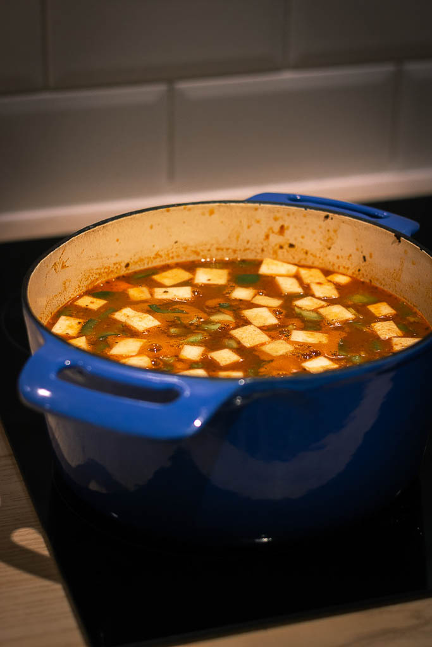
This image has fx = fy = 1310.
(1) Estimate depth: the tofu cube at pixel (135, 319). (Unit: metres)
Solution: 0.847 m.
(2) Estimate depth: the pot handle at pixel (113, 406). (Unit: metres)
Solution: 0.673 m.
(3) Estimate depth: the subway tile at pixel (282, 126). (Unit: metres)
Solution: 1.162 m.
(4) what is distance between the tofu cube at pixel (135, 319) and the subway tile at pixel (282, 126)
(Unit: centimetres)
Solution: 37.6 cm.
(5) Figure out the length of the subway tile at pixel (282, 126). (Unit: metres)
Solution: 0.194 m.
